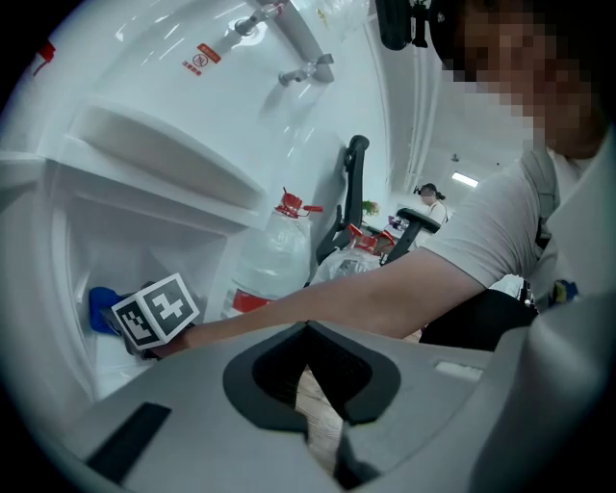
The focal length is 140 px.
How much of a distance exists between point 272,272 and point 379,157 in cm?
215.6

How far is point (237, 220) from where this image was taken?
18.5 cm

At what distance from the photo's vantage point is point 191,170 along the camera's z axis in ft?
0.327

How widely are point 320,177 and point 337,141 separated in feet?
0.970

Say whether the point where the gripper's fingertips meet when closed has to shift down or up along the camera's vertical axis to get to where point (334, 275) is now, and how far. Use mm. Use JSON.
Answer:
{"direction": "down", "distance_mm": 38}

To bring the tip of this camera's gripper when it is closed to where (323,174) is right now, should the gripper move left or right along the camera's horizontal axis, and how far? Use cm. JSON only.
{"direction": "right", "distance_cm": 9.6}

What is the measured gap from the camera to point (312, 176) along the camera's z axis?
0.744 m

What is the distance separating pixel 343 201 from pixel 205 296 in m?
1.165

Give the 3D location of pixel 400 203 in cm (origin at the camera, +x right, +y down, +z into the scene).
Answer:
(273.1, -122.8, 368.9)

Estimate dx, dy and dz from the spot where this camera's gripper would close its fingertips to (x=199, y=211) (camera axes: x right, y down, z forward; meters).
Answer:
(-0.148, -0.099, 0.053)

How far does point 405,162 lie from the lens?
8.229ft

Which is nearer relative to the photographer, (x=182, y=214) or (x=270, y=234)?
(x=182, y=214)

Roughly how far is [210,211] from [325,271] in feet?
1.214

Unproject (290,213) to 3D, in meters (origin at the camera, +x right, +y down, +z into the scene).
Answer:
(-0.047, -0.092, 0.402)

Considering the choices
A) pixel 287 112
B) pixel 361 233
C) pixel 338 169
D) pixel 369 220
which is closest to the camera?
pixel 287 112

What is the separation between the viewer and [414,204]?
3.507 meters

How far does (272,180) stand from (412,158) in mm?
3444

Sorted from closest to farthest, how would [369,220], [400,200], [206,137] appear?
[206,137]
[369,220]
[400,200]

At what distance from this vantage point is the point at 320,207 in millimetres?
460

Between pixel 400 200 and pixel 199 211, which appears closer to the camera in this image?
pixel 199 211

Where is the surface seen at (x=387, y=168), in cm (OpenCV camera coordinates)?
(151.3, -144.5, 232.8)

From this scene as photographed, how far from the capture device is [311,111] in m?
0.214

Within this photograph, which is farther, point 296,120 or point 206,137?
point 296,120

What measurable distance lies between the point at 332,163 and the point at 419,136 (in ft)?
7.737

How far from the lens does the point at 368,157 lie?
4.380ft

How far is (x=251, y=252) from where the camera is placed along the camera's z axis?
31.6 centimetres

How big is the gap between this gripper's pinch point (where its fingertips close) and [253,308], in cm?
28.0
